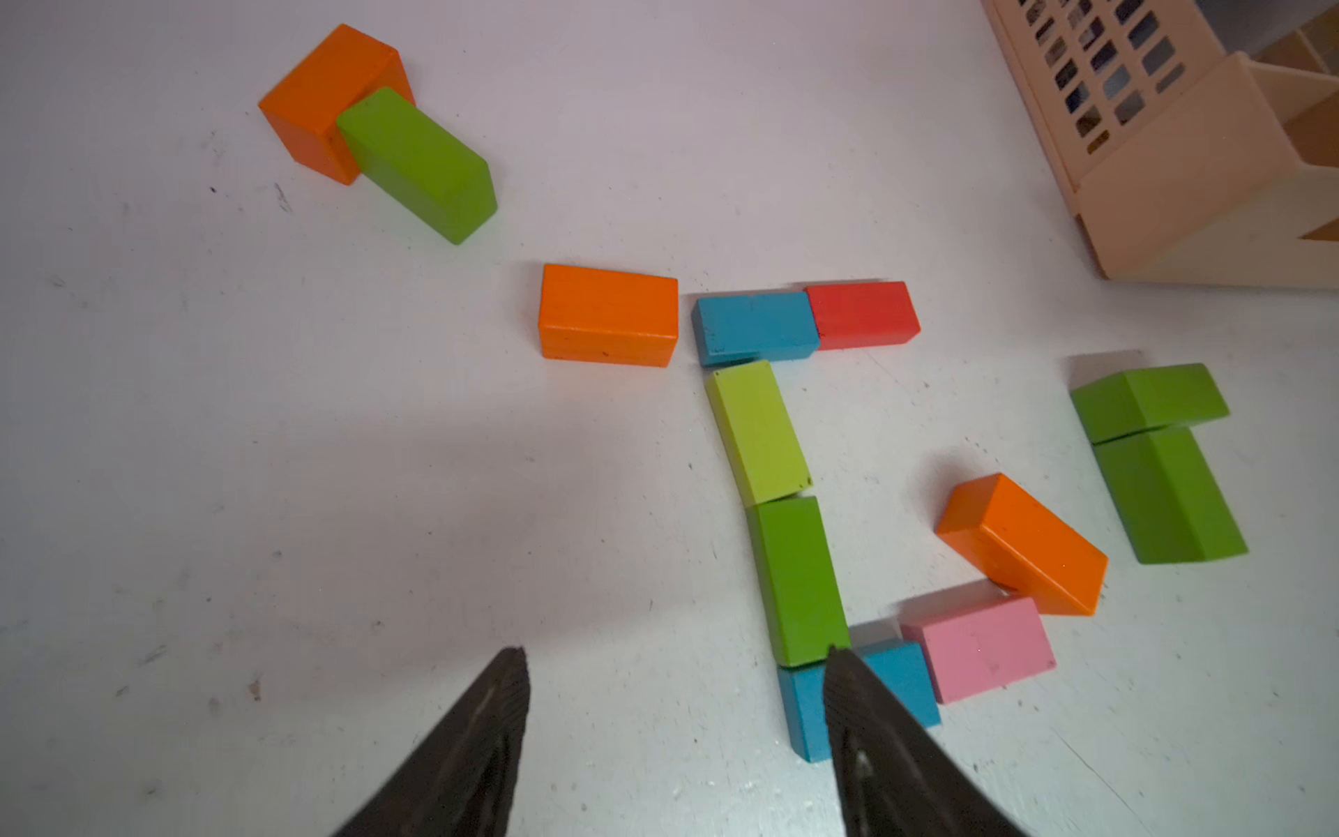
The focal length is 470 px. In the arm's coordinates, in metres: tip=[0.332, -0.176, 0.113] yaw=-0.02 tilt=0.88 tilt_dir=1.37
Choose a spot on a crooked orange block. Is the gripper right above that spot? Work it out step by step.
Crooked orange block: pixel (607, 315)
Spot straight below the gripper: (619, 646)
Offset right in the image ≈ -0.013 m
Offset up in the image ≈ 0.122 m
Image right, in the arm's axes = (cos(yaw), sin(yaw)) = (cos(-0.02), sin(-0.02)) = (1.000, -0.020)
Image up, in the arm's axes = (-sin(yaw), cos(yaw)) = (0.020, 1.000)
Move = offset right * image right + offset up * image up = -0.013 * (1.000, -0.020) + 0.122 * (0.020, 1.000) = (-0.011, 0.122) m
New position = tip + move = (0.332, -0.176) + (-0.011, 0.122) = (0.321, -0.054) m
Length of the move = sqrt((-0.011)^2 + 0.122^2) = 0.122 m
Lined up (within 0.02 m)? 0.122 >= 0.02, so no
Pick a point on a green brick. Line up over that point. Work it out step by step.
Green brick: pixel (415, 161)
Spot straight below the gripper: (619, 646)
Offset right in the image ≈ -0.101 m
Offset up in the image ≈ 0.186 m
Image right, in the arm's axes = (cos(yaw), sin(yaw)) = (cos(-0.02), sin(-0.02)) = (1.000, -0.020)
Image up, in the arm's axes = (-sin(yaw), cos(yaw)) = (0.020, 1.000)
Move = offset right * image right + offset up * image up = -0.101 * (1.000, -0.020) + 0.186 * (0.020, 1.000) = (-0.097, 0.188) m
New position = tip + move = (0.332, -0.176) + (-0.097, 0.188) = (0.235, 0.012) m
Length of the move = sqrt((-0.097)^2 + 0.188^2) = 0.212 m
Lined up before moving (within 0.02 m)? 0.212 >= 0.02, so no
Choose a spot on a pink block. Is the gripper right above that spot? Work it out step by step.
Pink block: pixel (987, 646)
Spot straight below the gripper: (619, 646)
Offset right in the image ≈ 0.156 m
Offset up in the image ≈ -0.002 m
Image right, in the arm's axes = (cos(yaw), sin(yaw)) = (cos(-0.02), sin(-0.02)) = (1.000, -0.020)
Image up, in the arm's axes = (-sin(yaw), cos(yaw)) = (0.020, 1.000)
Move = offset right * image right + offset up * image up = 0.156 * (1.000, -0.020) + (-0.002) * (0.020, 1.000) = (0.156, -0.005) m
New position = tip + move = (0.332, -0.176) + (0.156, -0.005) = (0.488, -0.181) m
Length of the move = sqrt(0.156^2 + (-0.005)^2) = 0.156 m
Lined up (within 0.02 m)? 0.156 >= 0.02, so no
